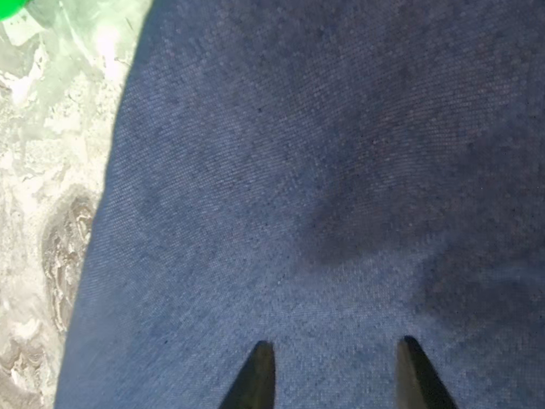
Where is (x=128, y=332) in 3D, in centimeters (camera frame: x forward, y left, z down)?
(18.6, 6.2, 5.2)

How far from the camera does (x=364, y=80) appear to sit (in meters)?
0.096

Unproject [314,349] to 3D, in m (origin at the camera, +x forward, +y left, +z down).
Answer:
(0.137, -0.016, 0.048)

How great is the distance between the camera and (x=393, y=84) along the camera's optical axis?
93mm

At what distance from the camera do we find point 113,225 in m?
0.162

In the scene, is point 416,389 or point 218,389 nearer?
point 416,389

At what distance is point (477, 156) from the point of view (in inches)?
3.45

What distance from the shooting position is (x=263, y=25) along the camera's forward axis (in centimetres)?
10.2

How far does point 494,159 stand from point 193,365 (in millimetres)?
143

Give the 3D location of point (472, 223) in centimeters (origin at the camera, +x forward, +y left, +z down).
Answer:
(9.4, -5.5, 0.5)

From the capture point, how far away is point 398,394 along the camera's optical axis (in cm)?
9.6

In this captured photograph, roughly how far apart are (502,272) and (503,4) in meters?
0.065

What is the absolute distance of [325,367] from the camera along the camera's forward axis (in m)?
0.136

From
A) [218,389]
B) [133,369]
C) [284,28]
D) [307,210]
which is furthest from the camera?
[133,369]

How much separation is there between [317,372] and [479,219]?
79 millimetres

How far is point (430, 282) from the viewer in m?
0.105

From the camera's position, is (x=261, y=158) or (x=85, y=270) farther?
(x=85, y=270)

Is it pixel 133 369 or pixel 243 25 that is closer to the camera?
pixel 243 25

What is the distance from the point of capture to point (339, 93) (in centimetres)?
10.0

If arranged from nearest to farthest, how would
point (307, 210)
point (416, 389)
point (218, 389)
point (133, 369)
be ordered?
point (416, 389) < point (307, 210) < point (218, 389) < point (133, 369)

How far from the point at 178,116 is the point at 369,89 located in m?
0.066

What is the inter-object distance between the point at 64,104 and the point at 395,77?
16.3 cm

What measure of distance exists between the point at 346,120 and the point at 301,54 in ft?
0.072
